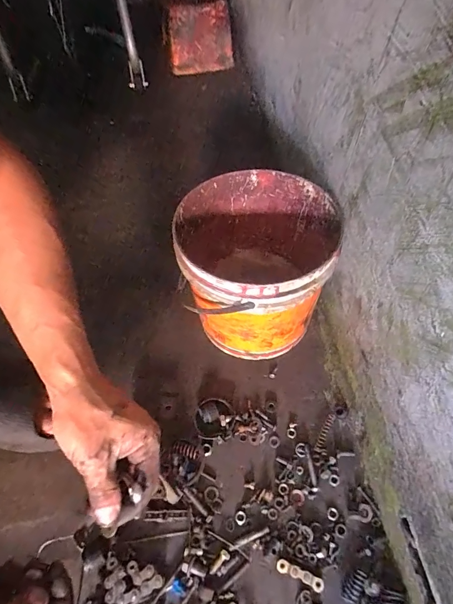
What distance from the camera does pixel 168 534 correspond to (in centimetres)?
38.7

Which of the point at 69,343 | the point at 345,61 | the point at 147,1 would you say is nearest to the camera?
the point at 69,343

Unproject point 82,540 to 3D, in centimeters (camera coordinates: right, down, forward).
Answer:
(-15.7, 26.2, 37.5)

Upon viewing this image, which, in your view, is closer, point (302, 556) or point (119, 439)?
point (119, 439)

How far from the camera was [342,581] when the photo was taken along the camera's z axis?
35.2 centimetres

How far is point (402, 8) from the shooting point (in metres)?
0.27

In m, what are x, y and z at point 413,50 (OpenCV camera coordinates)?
(0.134, -0.178, 0.260)

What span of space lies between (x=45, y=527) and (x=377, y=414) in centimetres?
39.9

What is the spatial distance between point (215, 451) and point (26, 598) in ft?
0.76

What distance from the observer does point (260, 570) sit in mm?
360

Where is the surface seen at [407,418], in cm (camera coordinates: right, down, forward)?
(16.6, 10.9, 31.8)

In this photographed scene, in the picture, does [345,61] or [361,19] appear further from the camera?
[345,61]

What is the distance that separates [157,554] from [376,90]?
1.683ft

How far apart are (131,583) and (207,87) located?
3.933 feet

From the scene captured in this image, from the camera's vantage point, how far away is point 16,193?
316 mm

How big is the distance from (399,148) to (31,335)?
1.140 ft

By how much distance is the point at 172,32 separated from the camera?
1014 millimetres

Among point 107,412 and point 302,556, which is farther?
point 302,556

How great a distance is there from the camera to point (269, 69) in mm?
802

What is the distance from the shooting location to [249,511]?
39.6cm

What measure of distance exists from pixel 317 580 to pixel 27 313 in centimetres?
38.5

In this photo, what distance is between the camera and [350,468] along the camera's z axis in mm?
416

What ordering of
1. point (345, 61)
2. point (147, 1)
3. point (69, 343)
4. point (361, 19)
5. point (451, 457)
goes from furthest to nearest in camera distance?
point (147, 1) > point (345, 61) > point (361, 19) > point (69, 343) > point (451, 457)
